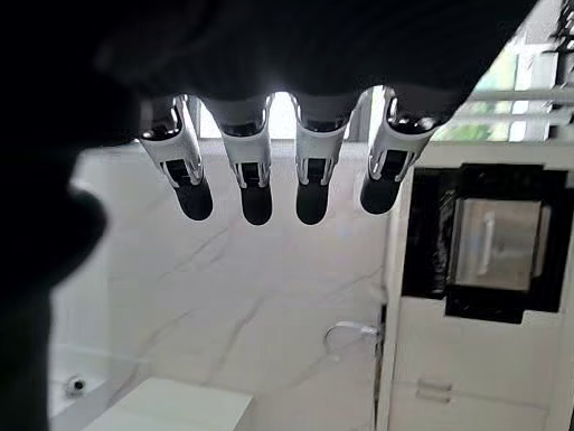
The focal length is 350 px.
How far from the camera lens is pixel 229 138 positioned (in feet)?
0.375

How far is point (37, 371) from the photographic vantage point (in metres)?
0.068

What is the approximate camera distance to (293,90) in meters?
0.063

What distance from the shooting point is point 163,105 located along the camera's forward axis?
0.301 feet

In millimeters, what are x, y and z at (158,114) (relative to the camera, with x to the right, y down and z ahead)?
(-36, -28, 99)

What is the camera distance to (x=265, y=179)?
15.2cm

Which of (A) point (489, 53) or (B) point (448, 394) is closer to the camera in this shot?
(A) point (489, 53)

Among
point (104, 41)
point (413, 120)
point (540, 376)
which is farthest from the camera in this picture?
point (540, 376)

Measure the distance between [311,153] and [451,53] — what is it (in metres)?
0.087

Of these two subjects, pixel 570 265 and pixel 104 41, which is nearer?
pixel 104 41

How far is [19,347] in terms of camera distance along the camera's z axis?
0.200 ft

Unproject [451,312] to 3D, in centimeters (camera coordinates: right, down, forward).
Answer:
(54.4, 32.5, 119.9)

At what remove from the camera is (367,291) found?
1268 millimetres

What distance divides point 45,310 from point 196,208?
0.335ft

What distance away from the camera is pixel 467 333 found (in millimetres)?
1183

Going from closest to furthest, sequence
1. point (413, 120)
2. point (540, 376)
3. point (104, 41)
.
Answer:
point (104, 41)
point (413, 120)
point (540, 376)

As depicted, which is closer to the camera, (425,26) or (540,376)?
(425,26)

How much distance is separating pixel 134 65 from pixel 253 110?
0.149ft

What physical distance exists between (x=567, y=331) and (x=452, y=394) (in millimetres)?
408

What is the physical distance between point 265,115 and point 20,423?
9.7cm

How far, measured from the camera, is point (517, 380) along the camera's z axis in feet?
3.820

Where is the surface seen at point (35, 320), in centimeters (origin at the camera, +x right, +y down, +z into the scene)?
(-4.6, 1.9, 6.1)

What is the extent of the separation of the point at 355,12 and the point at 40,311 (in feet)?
0.239
